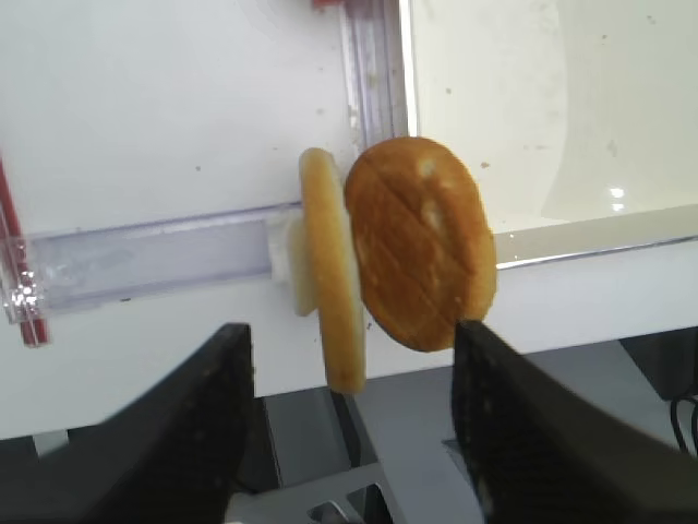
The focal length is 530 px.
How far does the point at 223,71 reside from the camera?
0.783ft

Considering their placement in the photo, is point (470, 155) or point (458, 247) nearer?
point (458, 247)

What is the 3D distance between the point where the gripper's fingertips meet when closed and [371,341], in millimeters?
162

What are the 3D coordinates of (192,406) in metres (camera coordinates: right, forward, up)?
(-0.024, 0.081, -0.026)

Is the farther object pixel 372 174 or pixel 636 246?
pixel 636 246

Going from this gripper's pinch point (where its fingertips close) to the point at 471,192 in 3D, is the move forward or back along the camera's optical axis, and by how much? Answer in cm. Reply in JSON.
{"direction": "forward", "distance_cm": 6.5}

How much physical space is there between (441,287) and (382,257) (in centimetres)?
3.5

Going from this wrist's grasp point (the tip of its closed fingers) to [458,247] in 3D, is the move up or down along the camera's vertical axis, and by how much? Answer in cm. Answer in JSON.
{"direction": "up", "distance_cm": 2.4}

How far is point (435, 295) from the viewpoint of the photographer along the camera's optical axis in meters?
0.201

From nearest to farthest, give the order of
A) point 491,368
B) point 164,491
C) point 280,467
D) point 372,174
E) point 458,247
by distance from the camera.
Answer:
1. point 164,491
2. point 491,368
3. point 458,247
4. point 372,174
5. point 280,467

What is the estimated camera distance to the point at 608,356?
22.50 inches

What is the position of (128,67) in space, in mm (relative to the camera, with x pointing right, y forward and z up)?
(-96, 233, 73)

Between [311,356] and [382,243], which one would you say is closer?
[382,243]

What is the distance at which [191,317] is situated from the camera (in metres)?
0.264

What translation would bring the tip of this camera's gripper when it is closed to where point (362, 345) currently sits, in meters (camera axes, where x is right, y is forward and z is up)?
(0.003, 0.053, -0.008)

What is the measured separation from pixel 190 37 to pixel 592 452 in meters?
0.224

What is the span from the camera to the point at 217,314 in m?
0.265

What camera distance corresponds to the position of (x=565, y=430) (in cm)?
7.3

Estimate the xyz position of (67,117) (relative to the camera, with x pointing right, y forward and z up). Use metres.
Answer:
(-0.123, 0.234, 0.052)

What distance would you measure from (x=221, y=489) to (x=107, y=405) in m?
0.202

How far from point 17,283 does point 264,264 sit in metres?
0.112

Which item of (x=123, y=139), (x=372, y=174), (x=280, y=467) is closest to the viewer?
(x=372, y=174)

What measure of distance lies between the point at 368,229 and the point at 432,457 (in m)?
0.349

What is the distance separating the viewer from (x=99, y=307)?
256 millimetres

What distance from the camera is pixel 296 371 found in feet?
0.914

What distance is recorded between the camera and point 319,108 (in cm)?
24.8

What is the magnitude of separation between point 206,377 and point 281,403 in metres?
0.670
